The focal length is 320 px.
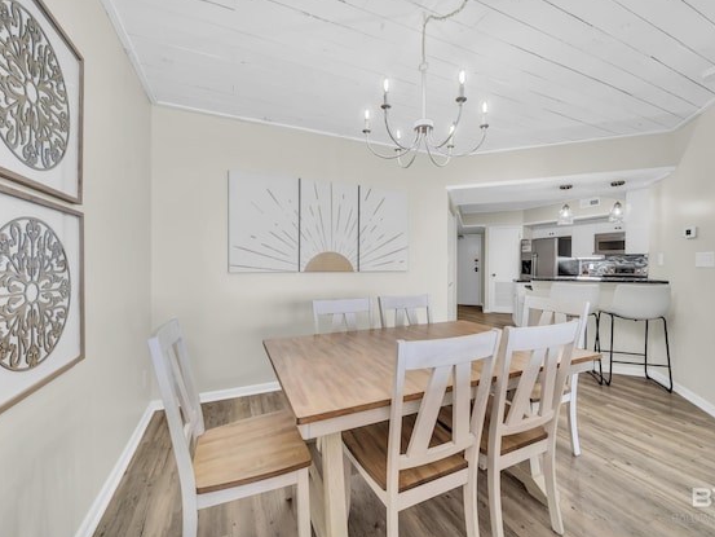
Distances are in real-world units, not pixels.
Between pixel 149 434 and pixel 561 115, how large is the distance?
404 centimetres

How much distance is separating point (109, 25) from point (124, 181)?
0.79 meters

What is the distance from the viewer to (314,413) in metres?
1.00

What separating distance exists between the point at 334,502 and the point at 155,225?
7.73ft

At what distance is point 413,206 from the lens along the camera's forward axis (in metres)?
3.43

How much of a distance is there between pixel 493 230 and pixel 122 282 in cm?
671

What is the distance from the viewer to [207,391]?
2.70 meters

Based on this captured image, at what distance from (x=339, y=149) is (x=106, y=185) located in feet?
6.51

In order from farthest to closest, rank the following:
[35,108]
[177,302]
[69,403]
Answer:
[177,302], [69,403], [35,108]

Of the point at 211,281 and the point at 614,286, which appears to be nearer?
the point at 211,281

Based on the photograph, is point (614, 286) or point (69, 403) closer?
point (69, 403)

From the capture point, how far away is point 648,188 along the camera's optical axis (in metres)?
3.49

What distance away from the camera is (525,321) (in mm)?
2161

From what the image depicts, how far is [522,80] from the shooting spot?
7.12ft

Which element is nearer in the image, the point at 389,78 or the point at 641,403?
the point at 389,78

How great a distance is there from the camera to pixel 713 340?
2.44 metres

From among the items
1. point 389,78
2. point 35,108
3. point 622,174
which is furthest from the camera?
point 622,174

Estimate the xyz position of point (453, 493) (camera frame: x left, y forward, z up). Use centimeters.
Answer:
(-50, 164, -117)

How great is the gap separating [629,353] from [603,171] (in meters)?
1.88

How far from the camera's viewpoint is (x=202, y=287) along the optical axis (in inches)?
104

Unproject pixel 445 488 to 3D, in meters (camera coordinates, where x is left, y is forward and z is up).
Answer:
(-0.33, 1.16, -0.81)

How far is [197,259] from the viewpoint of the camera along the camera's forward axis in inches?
104

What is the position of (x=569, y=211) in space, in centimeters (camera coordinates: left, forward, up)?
(-362, 528, 97)
